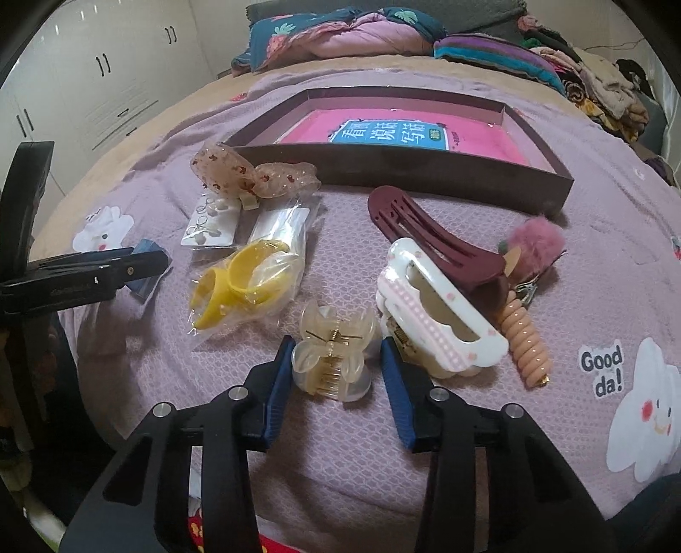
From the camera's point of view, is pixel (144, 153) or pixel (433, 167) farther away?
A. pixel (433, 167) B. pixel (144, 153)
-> B. pixel (144, 153)
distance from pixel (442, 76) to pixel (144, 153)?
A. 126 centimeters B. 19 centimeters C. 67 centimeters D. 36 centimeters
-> C. 67 centimeters
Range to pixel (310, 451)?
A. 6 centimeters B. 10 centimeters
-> B. 10 centimeters
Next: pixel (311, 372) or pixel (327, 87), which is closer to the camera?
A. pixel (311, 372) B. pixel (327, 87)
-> A. pixel (311, 372)
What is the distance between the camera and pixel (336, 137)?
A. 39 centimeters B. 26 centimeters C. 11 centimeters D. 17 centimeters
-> B. 26 centimeters
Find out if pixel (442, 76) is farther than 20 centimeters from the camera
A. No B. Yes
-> B. Yes
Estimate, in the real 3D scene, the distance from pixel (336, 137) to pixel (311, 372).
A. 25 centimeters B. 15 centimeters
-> A. 25 centimeters
